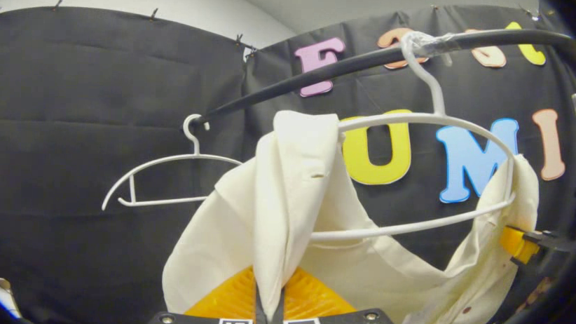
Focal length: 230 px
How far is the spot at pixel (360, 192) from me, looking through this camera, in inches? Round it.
About 35in.

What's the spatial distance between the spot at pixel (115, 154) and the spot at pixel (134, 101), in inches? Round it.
About 12in.

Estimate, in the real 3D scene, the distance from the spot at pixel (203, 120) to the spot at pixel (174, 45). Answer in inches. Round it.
About 38in.

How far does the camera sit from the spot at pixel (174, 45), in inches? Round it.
About 39in.

